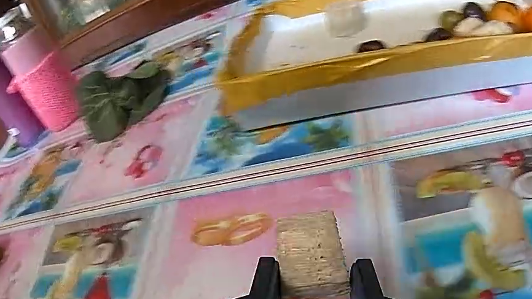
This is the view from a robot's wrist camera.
Input: For a person standing where the camera is and facing the same way, which hand, right or left, is nearer to the yellow tray near column 409, row 63?
a) right b) left
Output: a)
Input: If the arm reached for the image centre instead of the yellow tray near column 409, row 63, which way would it need to shift to reach the yellow tray near column 409, row 63, left or right?
a) right b) left
Output: a)
